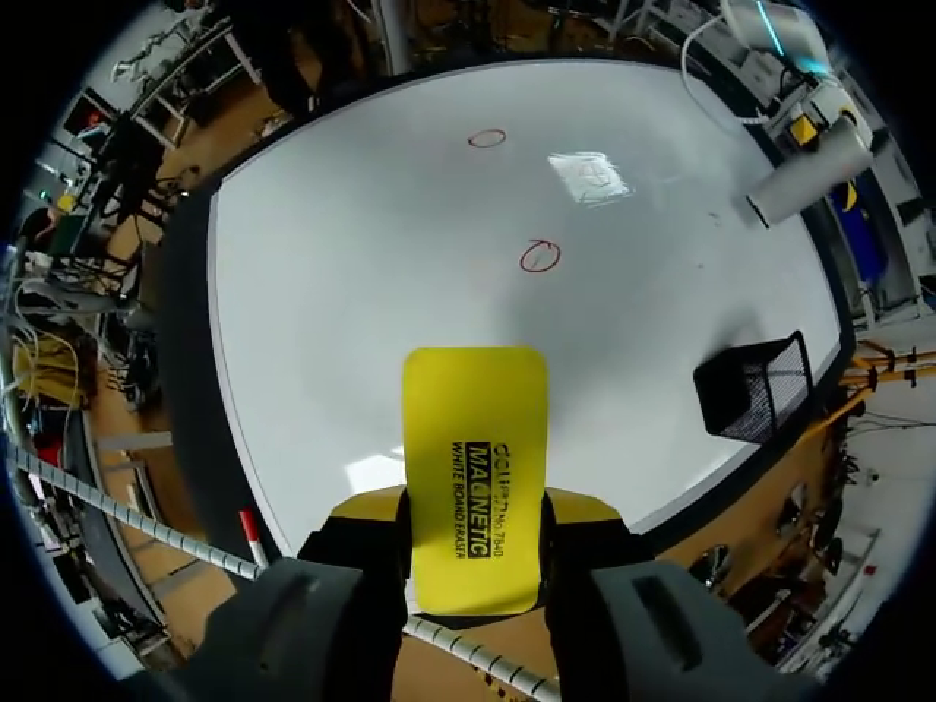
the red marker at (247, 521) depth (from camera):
235 millimetres.
